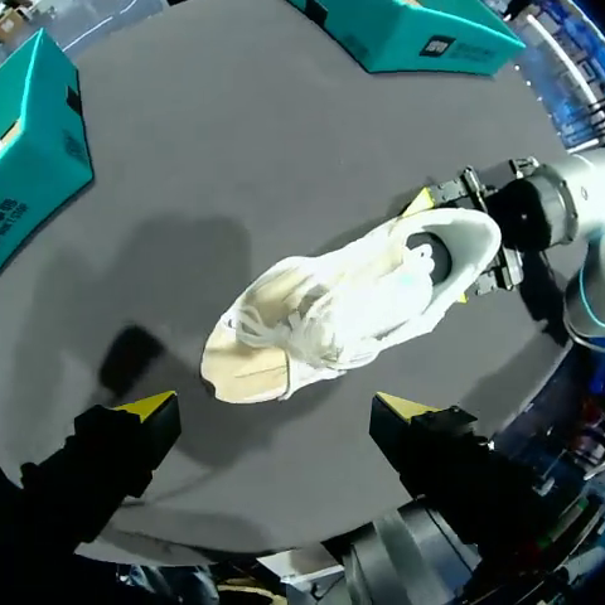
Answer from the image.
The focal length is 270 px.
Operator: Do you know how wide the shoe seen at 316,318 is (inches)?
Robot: 3.5 inches
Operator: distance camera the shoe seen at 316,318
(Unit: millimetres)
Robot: 180 millimetres
